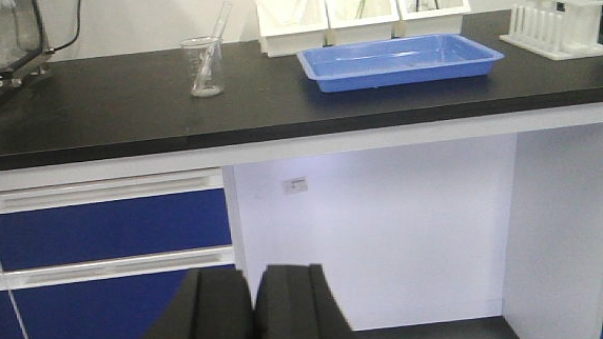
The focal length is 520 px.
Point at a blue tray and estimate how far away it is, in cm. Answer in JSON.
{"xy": [353, 61], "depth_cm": 107.8}
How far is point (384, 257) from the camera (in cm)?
131.4
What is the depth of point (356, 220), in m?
1.270
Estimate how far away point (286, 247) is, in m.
1.290
